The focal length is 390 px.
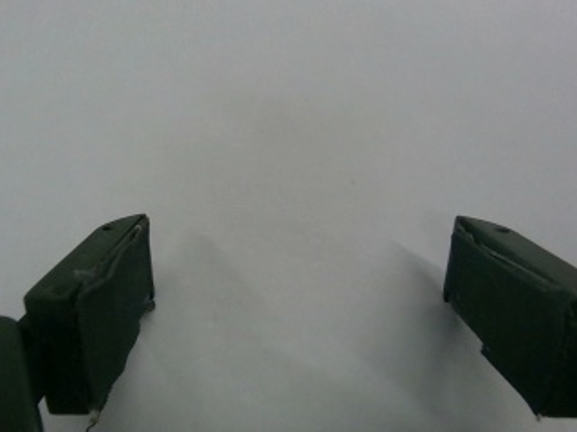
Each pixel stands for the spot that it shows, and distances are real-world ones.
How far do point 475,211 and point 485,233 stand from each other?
4.4 centimetres

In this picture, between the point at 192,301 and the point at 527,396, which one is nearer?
the point at 527,396

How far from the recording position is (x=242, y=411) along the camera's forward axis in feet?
0.295

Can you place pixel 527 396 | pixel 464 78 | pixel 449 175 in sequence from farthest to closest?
pixel 464 78, pixel 449 175, pixel 527 396

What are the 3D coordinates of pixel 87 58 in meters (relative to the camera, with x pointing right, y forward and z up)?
(-0.075, 0.142, 0.059)

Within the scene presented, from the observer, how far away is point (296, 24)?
0.162m

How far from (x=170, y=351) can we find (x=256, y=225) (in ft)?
0.135

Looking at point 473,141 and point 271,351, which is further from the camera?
point 473,141

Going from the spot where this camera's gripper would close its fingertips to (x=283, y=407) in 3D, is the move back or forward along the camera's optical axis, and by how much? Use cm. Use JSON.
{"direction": "back", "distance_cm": 2.1}

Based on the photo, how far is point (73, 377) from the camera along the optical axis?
0.194 feet

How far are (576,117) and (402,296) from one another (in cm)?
10.0

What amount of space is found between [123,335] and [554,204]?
0.129m

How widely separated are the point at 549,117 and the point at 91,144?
159 millimetres

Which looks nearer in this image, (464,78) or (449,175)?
(449,175)

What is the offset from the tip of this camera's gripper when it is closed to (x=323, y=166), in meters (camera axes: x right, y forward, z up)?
(0.009, 0.013, 0.022)

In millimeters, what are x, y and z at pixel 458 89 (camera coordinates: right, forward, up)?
(63, 149, 47)

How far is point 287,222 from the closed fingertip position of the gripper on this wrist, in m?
0.006

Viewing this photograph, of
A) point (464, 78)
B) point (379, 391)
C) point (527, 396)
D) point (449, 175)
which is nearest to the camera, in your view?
point (527, 396)

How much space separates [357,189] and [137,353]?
7.7cm

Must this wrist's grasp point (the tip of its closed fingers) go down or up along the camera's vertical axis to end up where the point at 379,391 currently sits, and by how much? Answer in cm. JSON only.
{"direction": "down", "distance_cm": 3.6}

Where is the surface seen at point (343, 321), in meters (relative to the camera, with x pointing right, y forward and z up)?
(0.014, 0.102, -0.027)

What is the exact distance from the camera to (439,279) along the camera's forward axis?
0.361 feet

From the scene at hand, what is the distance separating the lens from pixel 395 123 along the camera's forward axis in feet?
0.452

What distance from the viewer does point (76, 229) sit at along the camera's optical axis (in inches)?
4.26

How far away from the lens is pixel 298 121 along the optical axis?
135mm

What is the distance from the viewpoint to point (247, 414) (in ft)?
0.294

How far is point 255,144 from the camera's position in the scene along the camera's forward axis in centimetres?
12.8
